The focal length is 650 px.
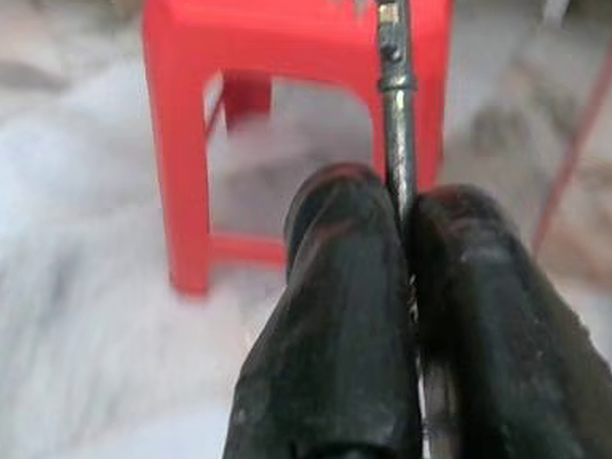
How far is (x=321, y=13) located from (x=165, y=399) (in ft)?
1.661

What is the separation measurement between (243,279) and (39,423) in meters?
0.290

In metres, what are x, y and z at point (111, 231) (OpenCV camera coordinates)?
(-0.275, 0.001, 0.946)

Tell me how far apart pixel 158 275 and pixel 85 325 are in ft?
0.356

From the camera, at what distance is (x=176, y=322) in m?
0.866

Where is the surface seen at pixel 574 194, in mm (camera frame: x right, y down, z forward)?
(223, -29, 519)

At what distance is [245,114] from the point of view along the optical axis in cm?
104.6

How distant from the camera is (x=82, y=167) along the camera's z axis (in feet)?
3.317

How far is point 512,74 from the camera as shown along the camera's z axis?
1122 millimetres

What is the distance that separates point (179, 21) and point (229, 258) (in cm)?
33.8

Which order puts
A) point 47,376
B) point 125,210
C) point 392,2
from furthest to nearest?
point 125,210
point 47,376
point 392,2

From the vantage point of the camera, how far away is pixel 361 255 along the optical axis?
0.069 metres

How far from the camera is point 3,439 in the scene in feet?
2.590

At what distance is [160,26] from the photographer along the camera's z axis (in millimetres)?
544

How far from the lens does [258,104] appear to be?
103.9cm

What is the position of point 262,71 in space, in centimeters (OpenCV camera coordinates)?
(-3.8, -13.8, 56.0)

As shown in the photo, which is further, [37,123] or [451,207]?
[37,123]

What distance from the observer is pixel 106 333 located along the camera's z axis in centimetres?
85.9

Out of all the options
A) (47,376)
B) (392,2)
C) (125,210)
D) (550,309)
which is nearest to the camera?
(550,309)

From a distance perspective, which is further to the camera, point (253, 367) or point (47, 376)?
point (47, 376)

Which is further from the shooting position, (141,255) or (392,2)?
(141,255)

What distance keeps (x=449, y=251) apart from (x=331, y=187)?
2.1cm

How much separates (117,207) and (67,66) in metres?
0.332
